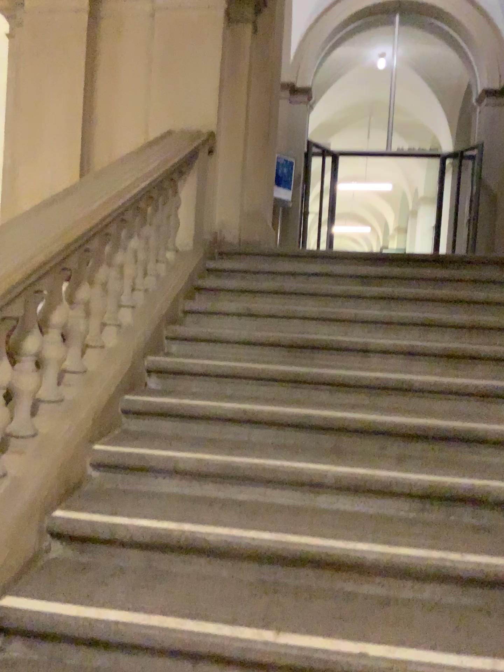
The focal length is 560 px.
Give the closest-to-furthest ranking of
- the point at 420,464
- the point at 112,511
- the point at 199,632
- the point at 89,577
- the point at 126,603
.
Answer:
the point at 199,632 → the point at 126,603 → the point at 89,577 → the point at 112,511 → the point at 420,464

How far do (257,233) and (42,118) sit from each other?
1906mm

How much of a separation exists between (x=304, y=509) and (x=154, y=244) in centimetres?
188

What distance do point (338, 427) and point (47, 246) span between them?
57.0 inches

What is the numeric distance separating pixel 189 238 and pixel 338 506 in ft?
7.81

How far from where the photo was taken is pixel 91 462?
2.27 m

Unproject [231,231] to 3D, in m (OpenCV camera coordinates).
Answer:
(-0.18, -0.83, 4.46)

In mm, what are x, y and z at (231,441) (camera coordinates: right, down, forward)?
(-96, 464, 2412)

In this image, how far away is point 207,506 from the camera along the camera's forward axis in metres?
2.10

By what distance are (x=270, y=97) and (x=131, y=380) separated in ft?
9.62

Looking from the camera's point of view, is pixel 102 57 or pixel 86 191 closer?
pixel 86 191

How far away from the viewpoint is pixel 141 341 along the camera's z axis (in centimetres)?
291

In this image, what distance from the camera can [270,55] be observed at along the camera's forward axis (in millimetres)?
4555

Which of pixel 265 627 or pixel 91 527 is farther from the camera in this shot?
pixel 91 527

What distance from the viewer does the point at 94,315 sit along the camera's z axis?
8.55 feet

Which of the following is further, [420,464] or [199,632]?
[420,464]

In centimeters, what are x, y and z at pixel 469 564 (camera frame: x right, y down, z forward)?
(70, 74, 180)

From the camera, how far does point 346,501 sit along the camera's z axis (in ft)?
6.96

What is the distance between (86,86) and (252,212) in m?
1.65

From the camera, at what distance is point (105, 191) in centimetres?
264

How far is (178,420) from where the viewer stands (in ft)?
8.40

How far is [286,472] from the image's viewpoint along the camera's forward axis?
2.17 metres

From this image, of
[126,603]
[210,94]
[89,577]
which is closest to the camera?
[126,603]
